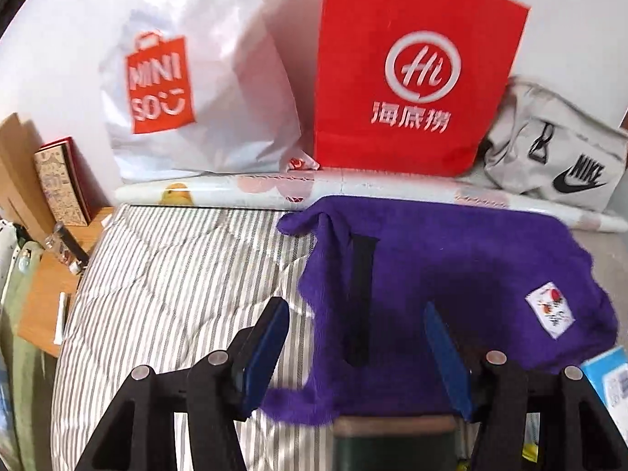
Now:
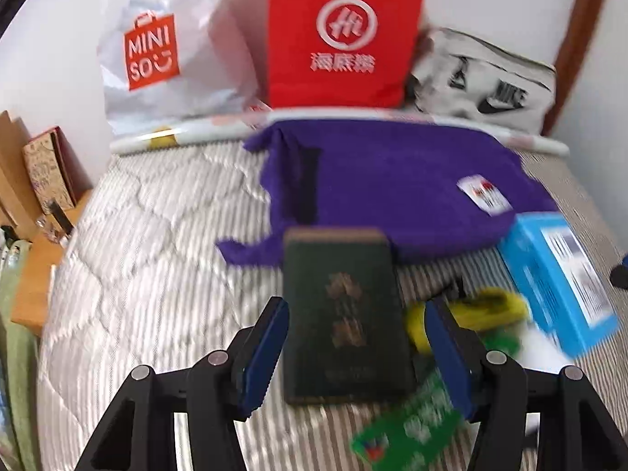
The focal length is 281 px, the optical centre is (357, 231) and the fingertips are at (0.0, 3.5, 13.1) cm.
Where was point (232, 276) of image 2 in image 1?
[267, 424]
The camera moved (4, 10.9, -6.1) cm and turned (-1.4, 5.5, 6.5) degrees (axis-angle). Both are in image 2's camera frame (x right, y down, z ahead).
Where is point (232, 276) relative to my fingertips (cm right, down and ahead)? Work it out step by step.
Same point in image 1: (267, 424)
Lens distortion: too large to triangulate
Depth ≈ 23.6 cm
Right of the camera ≈ -11.3 cm
Down from the camera ≈ 4.1 cm
Offset = (right, down, depth) - fingertips = (-11.3, 4.1, 23.6) - (0.0, 3.5, 13.1) = (-11.3, 0.6, 10.5) cm
Between the fingers? no
